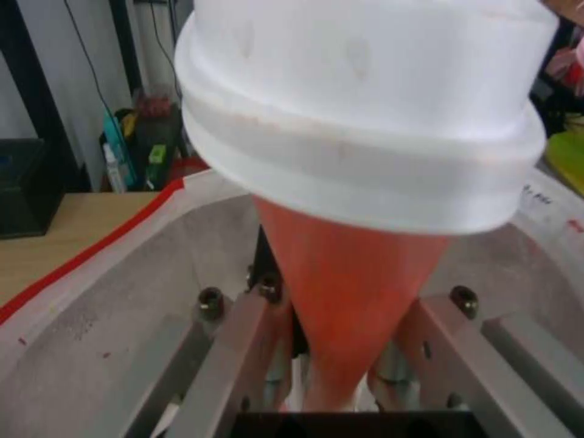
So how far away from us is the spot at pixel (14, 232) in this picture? 55.3 cm.
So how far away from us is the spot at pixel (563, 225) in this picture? 22.7 cm.
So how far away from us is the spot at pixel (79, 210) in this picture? 62.1 cm.
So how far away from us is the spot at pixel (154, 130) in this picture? 110.8 cm.
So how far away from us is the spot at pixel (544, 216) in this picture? 23.6 cm.
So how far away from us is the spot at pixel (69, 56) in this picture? 77.6 cm.
